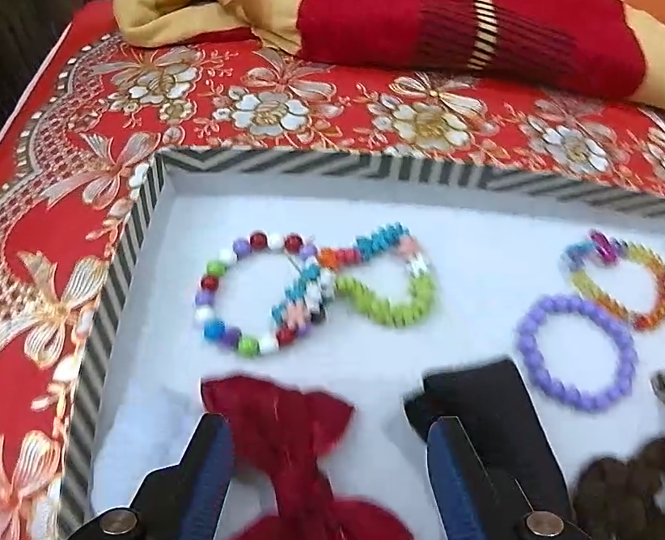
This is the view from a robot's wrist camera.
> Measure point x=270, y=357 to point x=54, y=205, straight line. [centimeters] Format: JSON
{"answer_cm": 18}
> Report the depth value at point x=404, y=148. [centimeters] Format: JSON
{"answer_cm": 31}
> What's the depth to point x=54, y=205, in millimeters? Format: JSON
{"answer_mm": 282}
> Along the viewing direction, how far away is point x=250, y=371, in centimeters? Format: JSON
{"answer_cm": 23}
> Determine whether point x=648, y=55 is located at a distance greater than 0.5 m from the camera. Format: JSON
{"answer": false}
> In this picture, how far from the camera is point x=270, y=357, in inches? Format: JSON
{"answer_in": 9}
